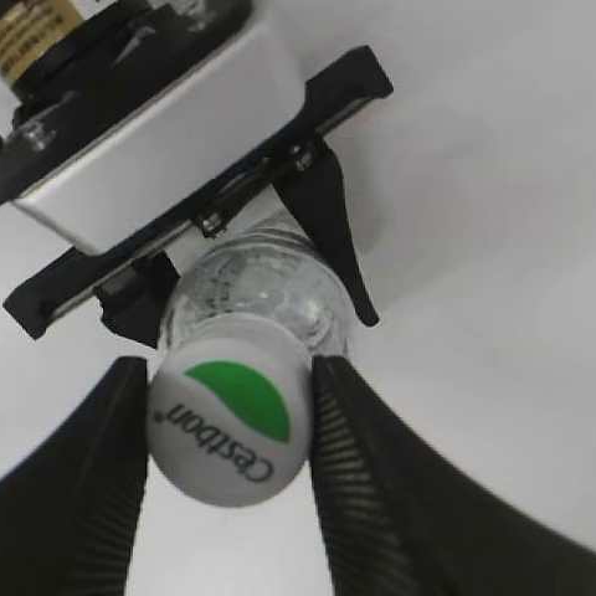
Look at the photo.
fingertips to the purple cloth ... Not in frame.
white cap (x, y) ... (229, 428)
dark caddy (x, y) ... Dark caddy not visible.
